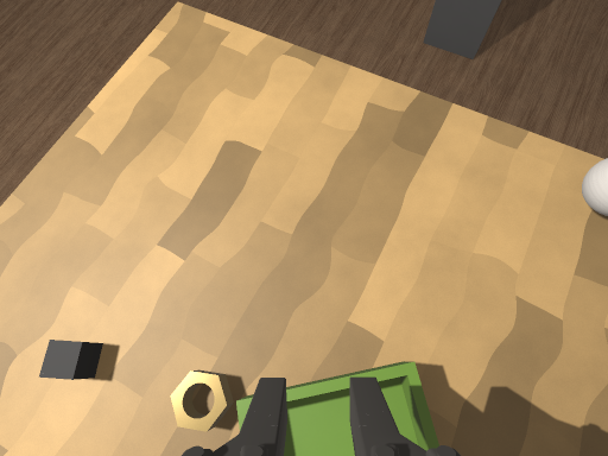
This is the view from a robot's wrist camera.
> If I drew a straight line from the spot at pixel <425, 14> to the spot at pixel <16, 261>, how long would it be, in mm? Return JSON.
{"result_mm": 1684}
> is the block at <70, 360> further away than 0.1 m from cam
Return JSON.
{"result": true}
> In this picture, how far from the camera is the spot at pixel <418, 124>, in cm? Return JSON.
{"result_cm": 30.0}
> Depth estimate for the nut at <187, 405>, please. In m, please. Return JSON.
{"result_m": 0.229}
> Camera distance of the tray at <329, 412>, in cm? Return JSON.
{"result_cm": 22.9}
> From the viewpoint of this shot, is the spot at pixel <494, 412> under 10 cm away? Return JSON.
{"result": false}
